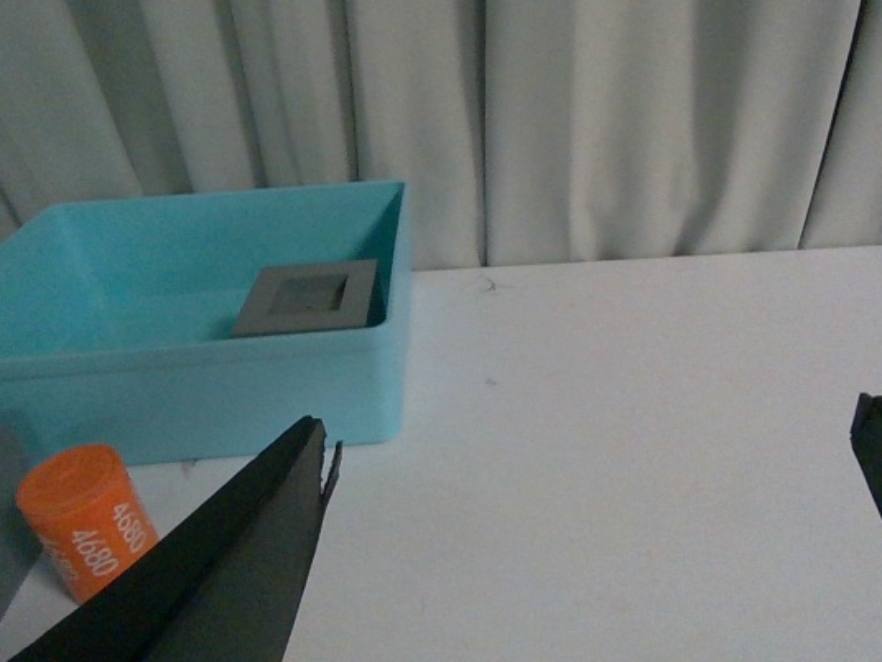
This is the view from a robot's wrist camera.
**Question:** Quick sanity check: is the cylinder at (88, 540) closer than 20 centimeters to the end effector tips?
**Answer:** no

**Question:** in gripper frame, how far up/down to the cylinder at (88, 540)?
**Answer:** 21.4 centimeters down

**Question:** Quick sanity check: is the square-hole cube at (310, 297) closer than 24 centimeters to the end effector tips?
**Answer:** no

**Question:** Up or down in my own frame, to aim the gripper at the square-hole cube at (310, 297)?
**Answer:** down

